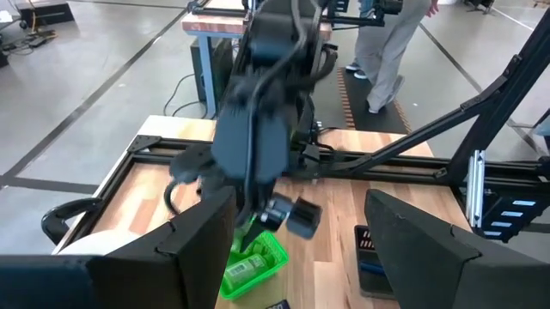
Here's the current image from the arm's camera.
Question: Range to the bottle near [251, 267]?
Answer: about 43.0 centimetres

Question: how much to move the arm left or right and up or down so it lines up with the bottle near [251, 267]
Answer: left: 5.0 centimetres / down: 25.2 centimetres

